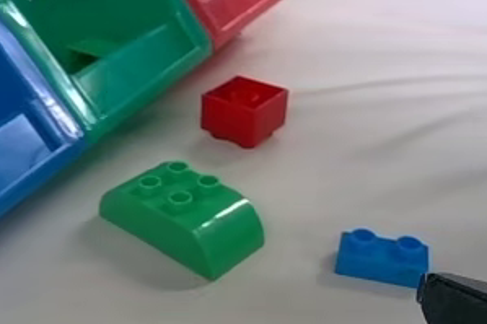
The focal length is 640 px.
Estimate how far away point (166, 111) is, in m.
0.352
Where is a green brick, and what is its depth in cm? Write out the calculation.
Position in the image: (176, 207)
Edges: (131, 181), (251, 251)
Size in pixels = √((251 − 131)² + (251 − 181)²) = 139 px
Real size ≈ 5.5 cm
Depth = focal length × real size / size in pixels = 640 × 5.5 / 139 = 25.3 cm
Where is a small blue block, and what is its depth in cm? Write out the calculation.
Position in the image: (396, 262)
Edges: (339, 249), (429, 265)
Size in pixels = √((429 − 339)² + (265 − 249)²) = 91 px
Real size ≈ 3.1 cm
Depth = focal length × real size / size in pixels = 640 × 3.1 / 91 = 21.8 cm
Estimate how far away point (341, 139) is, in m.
0.322
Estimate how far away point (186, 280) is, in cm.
23.9
